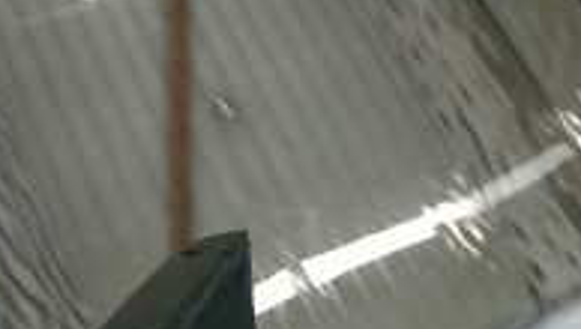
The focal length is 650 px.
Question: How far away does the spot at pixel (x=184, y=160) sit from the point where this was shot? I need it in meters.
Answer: 0.256 meters

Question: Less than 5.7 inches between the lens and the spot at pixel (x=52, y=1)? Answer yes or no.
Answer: no

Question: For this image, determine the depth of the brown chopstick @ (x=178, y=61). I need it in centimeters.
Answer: 27.4 centimeters

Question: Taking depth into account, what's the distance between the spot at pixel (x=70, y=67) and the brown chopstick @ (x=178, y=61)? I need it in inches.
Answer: 1.6 inches

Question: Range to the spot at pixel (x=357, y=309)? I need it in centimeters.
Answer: 23.0 centimeters

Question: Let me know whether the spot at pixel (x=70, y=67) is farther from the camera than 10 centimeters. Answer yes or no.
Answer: yes

